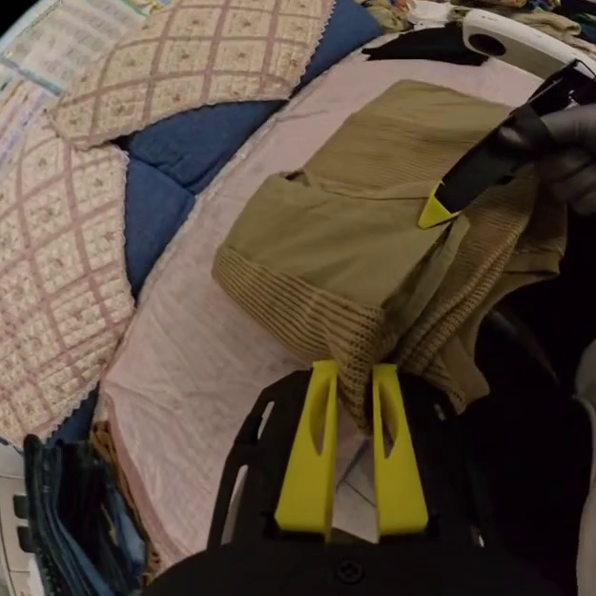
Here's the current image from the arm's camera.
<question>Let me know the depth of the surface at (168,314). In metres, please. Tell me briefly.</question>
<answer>Maybe 1.23 m.</answer>
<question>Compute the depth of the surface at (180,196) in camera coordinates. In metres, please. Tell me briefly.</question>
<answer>I'd say 1.62 m.</answer>
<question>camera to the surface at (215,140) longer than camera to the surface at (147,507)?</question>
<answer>Yes</answer>
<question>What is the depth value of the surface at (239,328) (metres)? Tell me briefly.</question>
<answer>0.88 m, roughly.</answer>
